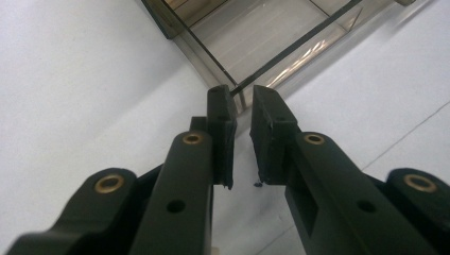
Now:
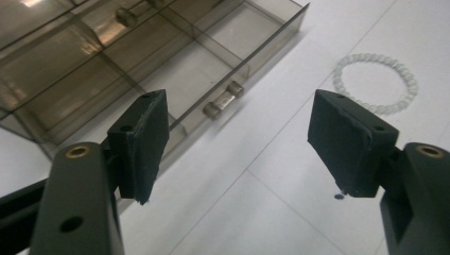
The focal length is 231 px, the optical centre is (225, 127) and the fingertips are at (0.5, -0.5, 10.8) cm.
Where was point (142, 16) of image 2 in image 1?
out of view
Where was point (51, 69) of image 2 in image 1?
out of view
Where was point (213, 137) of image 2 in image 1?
[391, 36]
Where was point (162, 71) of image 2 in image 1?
out of view
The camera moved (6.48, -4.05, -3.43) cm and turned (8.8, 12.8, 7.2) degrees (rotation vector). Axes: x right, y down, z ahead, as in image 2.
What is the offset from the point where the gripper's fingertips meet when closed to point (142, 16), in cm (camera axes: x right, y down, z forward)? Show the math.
In image 1: out of view, so can't triangulate
Depth: about 16.4 cm
Right of the camera = (x - centre x) * depth / focal length = (142 - 225) * 16.4 / 231 = -5.9 cm
Down from the camera = (y - centre y) * depth / focal length = (16 - 127) * 16.4 / 231 = -7.9 cm
From the fingertips = (right, down, depth) - fingertips = (-5.9, -7.9, 16.4) - (0.5, -0.5, 10.8) = (-6.4, -7.4, 5.6) cm
Between the fingers? no
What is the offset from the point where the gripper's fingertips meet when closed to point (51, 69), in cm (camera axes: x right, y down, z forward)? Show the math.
In image 1: out of view, so can't triangulate
Depth: about 15.4 cm
Right of the camera = (x - centre x) * depth / focal length = (51 - 225) * 15.4 / 231 = -11.6 cm
Down from the camera = (y - centre y) * depth / focal length = (69 - 127) * 15.4 / 231 = -3.9 cm
From the fingertips = (right, down, depth) - fingertips = (-11.6, -3.9, 15.4) - (0.5, -0.5, 10.8) = (-12.1, -3.4, 4.6) cm
Between the fingers? no
